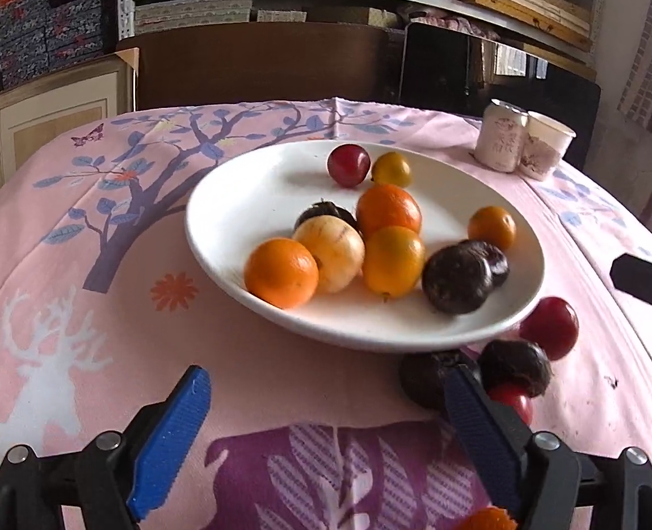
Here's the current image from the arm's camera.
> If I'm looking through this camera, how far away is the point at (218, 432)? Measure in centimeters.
about 14.1 cm
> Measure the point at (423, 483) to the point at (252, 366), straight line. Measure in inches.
about 4.0 in
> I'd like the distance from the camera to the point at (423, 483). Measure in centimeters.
about 12.9 cm
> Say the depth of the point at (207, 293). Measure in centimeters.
about 20.5 cm
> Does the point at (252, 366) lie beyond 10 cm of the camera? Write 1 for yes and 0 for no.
1
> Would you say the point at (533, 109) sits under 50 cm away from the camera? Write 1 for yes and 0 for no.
0
